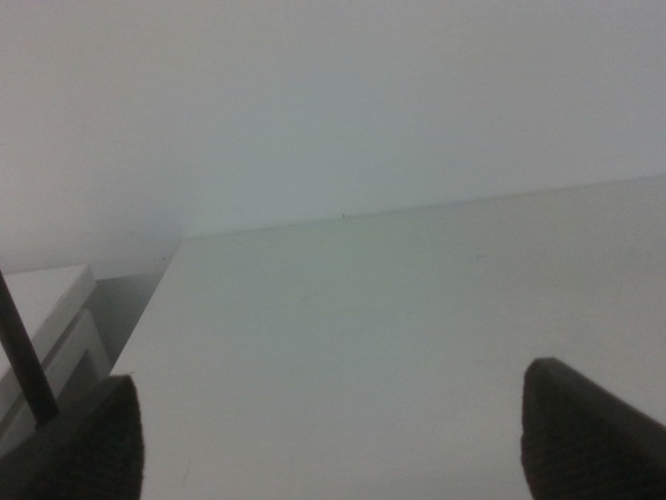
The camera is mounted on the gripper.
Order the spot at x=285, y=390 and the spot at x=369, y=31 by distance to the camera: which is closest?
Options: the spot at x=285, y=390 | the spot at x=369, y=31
the spot at x=285, y=390
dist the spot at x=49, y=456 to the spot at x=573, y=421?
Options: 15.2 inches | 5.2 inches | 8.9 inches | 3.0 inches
3.0 inches
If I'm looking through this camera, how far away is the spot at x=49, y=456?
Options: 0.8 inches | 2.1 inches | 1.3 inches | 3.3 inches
3.3 inches
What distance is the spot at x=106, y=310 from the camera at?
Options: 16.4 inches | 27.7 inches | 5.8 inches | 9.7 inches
27.7 inches
